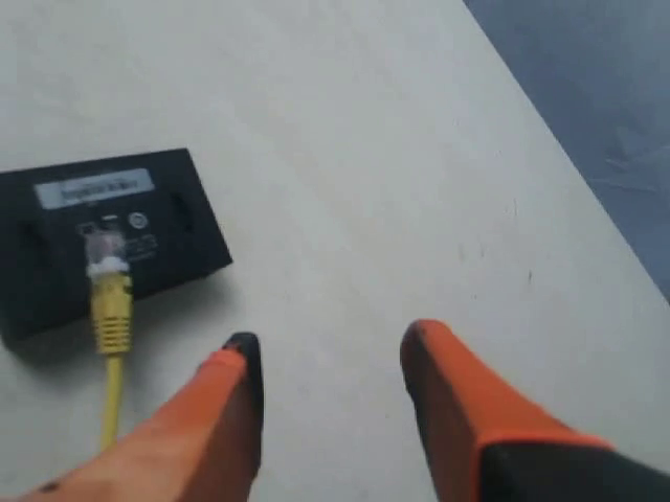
What depth would a depth sensor at the camera report for pixel (210, 373)? A rough figure will do.
About 10 cm
Taking 100 cm as the threshold, is pixel (592, 76) beyond it from the camera?
No
Would pixel (603, 80) be farther from the viewpoint than pixel (26, 357)?
Yes
How far is pixel (603, 80) away from pixel (660, 434)? A rough figure will do.
About 37 cm
Estimate how far from the lens pixel (660, 434) is. A rough figure will do.
About 50 cm
